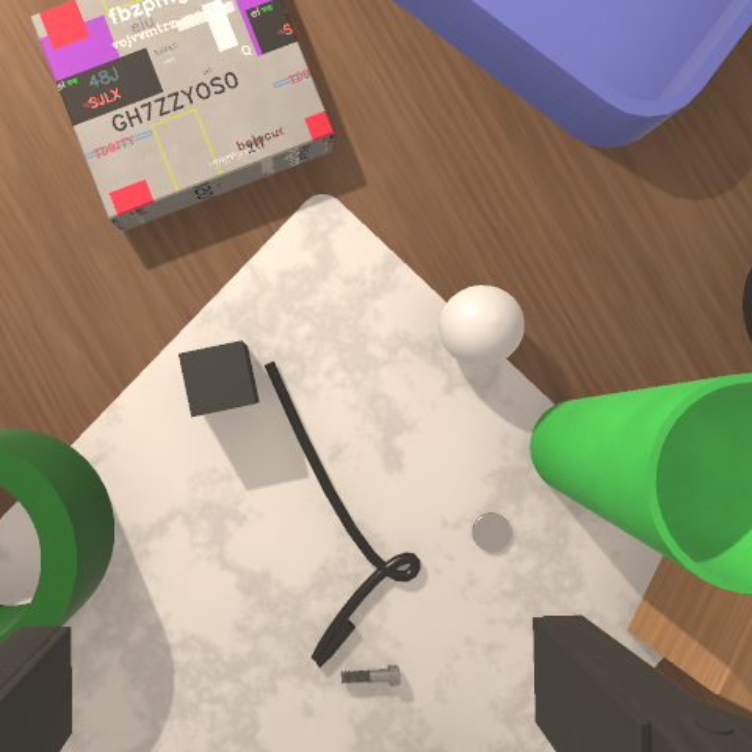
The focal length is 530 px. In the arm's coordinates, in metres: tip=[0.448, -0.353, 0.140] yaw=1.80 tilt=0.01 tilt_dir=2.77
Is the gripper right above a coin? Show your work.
Coin: at (491, 531)
Going straight down, the gripper lands at: (298, 512)
Gap right in the image ≈ 0.100 m
Gap up in the image ≈ -0.012 m
Image right, in the arm's axes = (cos(yaw), sin(yaw)) = (cos(1.80), sin(1.80)) = (-0.227, 0.974)
Image up, in the arm's axes = (-sin(yaw), cos(yaw)) = (-0.974, -0.227)
Move = gap right × image right + gap up × image up = 0.100 × (-0.227, 0.974) + (-0.012) × (-0.974, -0.227) = (-0.011, 0.100) m
Target = tip + move = (0.448, -0.353) + (-0.011, 0.100) = (0.437, -0.253) m
Length of the move = √((-0.011)² + 0.100²) = 0.101 m
Lined up (within 0.02 m)? 0.101 ≥ 0.02, so no
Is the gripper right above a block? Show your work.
Block: at (218, 378)
Going straight down, the gripper lands at: (298, 512)
Gap right in the image ≈ -0.037 m
Gap up in the image ≈ 0.070 m
Image right, in the arm's axes = (cos(yaw), sin(yaw)) = (cos(1.80), sin(1.80)) = (-0.227, 0.974)
Image up, in the arm's axes = (-sin(yaw), cos(yaw)) = (-0.974, -0.227)
Move = gap right × image right + gap up × image up = -0.037 × (-0.227, 0.974) + 0.070 × (-0.974, -0.227) = (-0.060, -0.052) m
Target = tip + move = (0.448, -0.353) + (-0.060, -0.052) = (0.388, -0.405) m
Length of the move = √((-0.060)² + (-0.052)²) = 0.079 m
Lined up (within 0.02 m)? 0.079 ≥ 0.02, so no
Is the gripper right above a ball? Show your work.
Ball: at (481, 326)
Going straight down, the gripper lands at: (298, 512)
Gap right in the image ≈ 0.085 m
Gap up in the image ≈ 0.091 m
Image right, in the arm's axes = (cos(yaw), sin(yaw)) = (cos(1.80), sin(1.80)) = (-0.227, 0.974)
Image up, in the arm's axes = (-sin(yaw), cos(yaw)) = (-0.974, -0.227)
Move = gap right × image right + gap up × image up = 0.085 × (-0.227, 0.974) + 0.091 × (-0.974, -0.227) = (-0.108, 0.062) m
Target = tip + move = (0.448, -0.353) + (-0.108, 0.062) = (0.340, -0.291) m
Length of the move = √((-0.108)² + 0.062²) = 0.125 m
Lined up (within 0.02 m)? 0.125 ≥ 0.02, so no
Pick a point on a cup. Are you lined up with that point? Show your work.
Cup: at (701, 473)
Going straight down, the gripper lands at: (298, 512)
Gap right in the image ≈ 0.174 m
Gap up in the image ≈ 0.024 m
Image right, in the arm's axes = (cos(yaw), sin(yaw)) = (cos(1.80), sin(1.80)) = (-0.227, 0.974)
Image up, in the arm's axes = (-sin(yaw), cos(yaw)) = (-0.974, -0.227)
Move = gap right × image right + gap up × image up = 0.174 × (-0.227, 0.974) + 0.024 × (-0.974, -0.227) = (-0.063, 0.164) m
Target = tip + move = (0.448, -0.353) + (-0.063, 0.164) = (0.385, -0.189) m
Length of the move = √((-0.063)² + 0.164²) = 0.176 m
Lined up (within 0.02 m)? 0.176 ≥ 0.02, so no
